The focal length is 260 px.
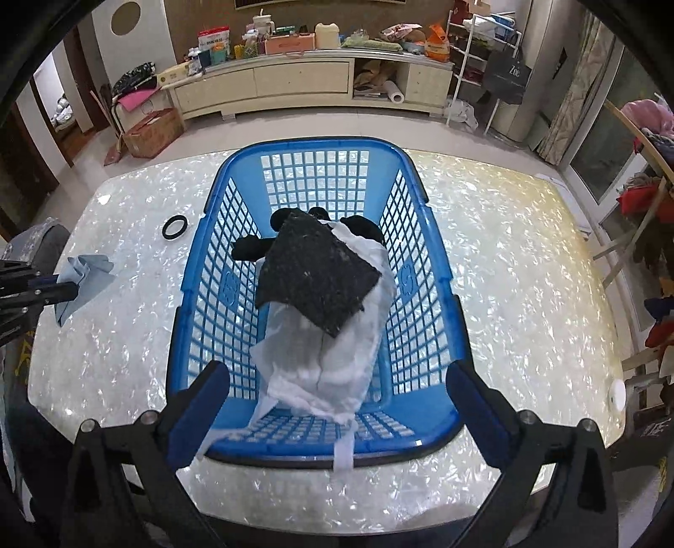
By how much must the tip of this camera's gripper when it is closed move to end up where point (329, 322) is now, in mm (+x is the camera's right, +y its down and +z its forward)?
(-8, -11, 58)

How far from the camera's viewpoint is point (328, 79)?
1.13 m

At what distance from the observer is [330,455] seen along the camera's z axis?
11.0 centimetres

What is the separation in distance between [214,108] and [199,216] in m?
1.44

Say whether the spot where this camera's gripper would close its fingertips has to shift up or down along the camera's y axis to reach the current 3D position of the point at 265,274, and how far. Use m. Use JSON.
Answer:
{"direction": "up", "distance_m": 0.046}

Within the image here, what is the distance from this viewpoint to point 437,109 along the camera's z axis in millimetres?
1283

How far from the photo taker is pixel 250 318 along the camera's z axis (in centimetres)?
24.5

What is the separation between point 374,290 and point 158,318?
0.28 m

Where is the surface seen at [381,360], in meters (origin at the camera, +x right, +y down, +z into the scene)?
(0.044, 0.077, 0.260)

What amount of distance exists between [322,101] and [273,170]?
1427mm

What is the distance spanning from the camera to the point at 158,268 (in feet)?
1.03

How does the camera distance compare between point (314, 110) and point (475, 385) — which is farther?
point (314, 110)

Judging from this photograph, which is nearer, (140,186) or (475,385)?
(475,385)

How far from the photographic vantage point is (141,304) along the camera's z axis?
0.29 meters

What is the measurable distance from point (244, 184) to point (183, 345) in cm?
17.2

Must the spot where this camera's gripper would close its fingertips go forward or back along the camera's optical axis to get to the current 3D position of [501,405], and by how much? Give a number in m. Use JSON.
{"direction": "back", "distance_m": 0.061}

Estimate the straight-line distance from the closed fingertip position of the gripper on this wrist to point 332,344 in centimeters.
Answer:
6.5

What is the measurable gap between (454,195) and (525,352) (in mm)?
272

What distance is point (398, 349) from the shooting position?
0.24m

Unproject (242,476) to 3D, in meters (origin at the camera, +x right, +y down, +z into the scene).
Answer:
(-0.101, 0.199, 0.202)

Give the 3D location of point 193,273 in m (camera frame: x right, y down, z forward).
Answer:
(-0.101, -0.009, 0.158)

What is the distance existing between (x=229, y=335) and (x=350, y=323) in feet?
0.34

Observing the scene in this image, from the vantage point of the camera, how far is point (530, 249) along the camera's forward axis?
340mm

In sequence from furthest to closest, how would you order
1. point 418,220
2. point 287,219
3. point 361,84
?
point 361,84
point 287,219
point 418,220

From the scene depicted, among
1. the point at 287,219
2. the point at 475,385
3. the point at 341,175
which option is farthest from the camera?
the point at 341,175

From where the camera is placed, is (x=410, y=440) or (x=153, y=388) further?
(x=153, y=388)

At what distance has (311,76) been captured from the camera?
1109 mm
